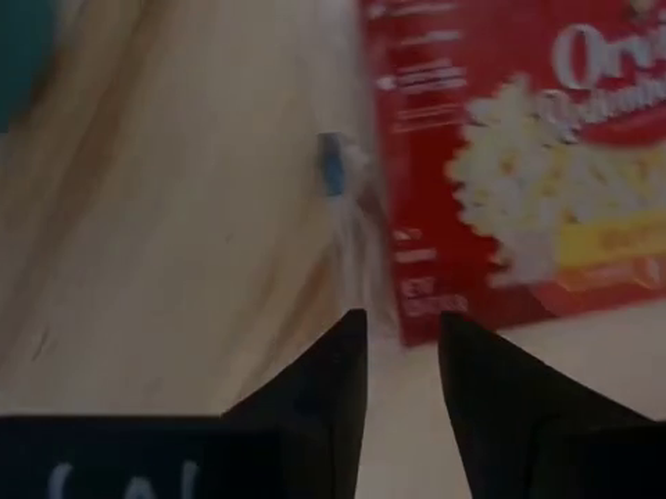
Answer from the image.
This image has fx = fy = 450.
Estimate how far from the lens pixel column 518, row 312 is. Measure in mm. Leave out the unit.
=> 131
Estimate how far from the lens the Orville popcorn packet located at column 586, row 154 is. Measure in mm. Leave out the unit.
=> 124
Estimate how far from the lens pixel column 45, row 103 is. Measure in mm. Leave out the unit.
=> 120
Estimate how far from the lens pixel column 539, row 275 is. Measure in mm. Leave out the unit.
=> 130
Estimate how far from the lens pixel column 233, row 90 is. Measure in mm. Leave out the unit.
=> 123
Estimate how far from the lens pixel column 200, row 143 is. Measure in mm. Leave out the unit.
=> 124
